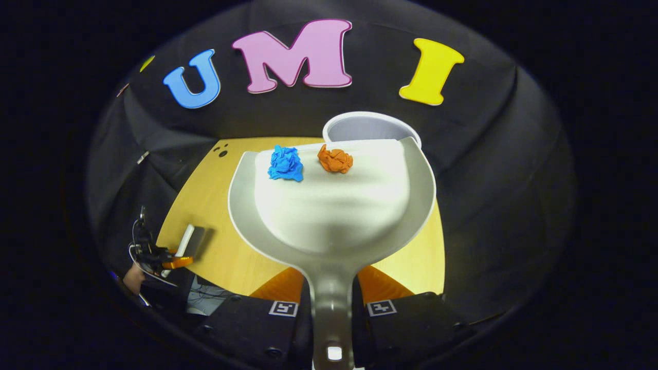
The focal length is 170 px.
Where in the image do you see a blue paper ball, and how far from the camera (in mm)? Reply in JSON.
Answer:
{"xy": [285, 163], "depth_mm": 183}

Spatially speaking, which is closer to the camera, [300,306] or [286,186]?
[300,306]

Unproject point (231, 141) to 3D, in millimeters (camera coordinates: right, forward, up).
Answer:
(-544, 757, 301)

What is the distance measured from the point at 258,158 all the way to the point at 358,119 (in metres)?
0.33

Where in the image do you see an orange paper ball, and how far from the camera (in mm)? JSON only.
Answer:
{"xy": [335, 159], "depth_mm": 179}

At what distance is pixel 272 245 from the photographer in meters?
0.14

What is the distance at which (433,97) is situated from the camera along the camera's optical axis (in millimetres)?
374

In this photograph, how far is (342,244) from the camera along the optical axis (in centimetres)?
14.6

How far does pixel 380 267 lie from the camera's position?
39.0cm

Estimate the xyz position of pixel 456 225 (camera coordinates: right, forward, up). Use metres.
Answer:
(0.457, 0.449, -0.151)

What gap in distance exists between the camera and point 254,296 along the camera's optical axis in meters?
0.07

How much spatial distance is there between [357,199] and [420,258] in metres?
0.40

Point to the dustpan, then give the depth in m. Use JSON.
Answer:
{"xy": [334, 210], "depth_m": 0.166}

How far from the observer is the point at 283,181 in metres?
0.18

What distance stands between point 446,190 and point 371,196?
631 millimetres

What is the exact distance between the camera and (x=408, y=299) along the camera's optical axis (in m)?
0.06

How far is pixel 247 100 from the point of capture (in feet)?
1.56

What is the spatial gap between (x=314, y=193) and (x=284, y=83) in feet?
1.57

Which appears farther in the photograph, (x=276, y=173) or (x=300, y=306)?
(x=276, y=173)

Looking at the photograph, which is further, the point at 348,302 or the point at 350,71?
the point at 350,71
